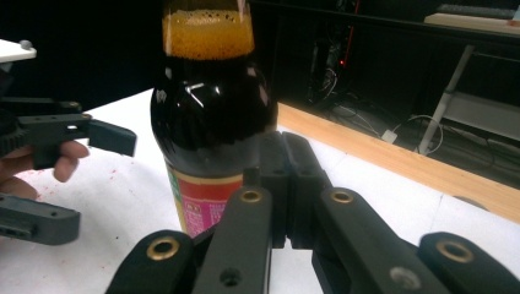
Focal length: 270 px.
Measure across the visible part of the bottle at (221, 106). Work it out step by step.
Actual span ≈ 5.5 cm
Edge pixels: (152, 126), (267, 94)
Apparent span = sqrt((267 - 152)^2 + (126 - 94)^2) = 119 px
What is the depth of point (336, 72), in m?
1.799
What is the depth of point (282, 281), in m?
0.218
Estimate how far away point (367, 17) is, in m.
0.894
